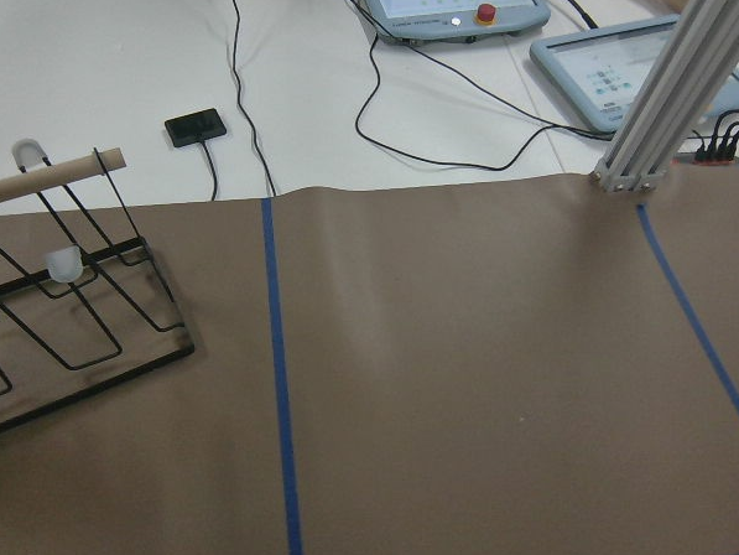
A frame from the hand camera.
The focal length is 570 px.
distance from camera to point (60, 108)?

It's about 80.8 centimetres away.

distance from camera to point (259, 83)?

It's about 86.4 centimetres away.

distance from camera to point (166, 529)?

It's about 42.5 centimetres away.

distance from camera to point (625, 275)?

It's about 57.6 centimetres away.

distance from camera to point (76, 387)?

It's about 47.6 centimetres away.

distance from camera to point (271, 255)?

It's about 56.4 centimetres away.

